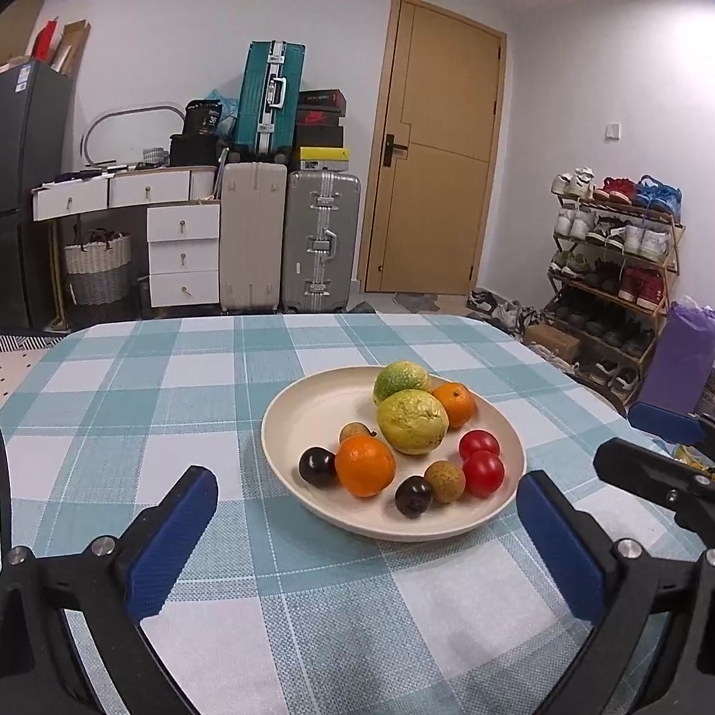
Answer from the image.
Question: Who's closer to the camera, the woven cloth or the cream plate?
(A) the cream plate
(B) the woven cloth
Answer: B

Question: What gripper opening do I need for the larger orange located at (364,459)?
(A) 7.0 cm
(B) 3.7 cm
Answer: B

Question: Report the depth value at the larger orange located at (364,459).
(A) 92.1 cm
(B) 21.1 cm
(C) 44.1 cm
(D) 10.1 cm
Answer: B

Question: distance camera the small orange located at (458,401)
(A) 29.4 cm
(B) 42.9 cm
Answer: A

